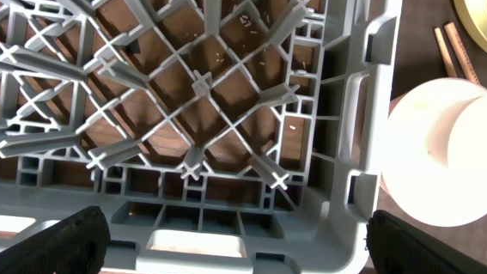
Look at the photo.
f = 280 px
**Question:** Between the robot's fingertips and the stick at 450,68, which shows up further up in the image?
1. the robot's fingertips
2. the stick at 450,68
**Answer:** 2. the stick at 450,68

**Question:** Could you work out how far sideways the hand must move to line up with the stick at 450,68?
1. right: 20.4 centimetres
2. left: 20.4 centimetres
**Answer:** 1. right: 20.4 centimetres

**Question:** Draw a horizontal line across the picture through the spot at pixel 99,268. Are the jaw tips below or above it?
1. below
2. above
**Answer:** 2. above

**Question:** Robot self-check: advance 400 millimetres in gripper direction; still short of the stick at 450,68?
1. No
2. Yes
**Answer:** 1. No

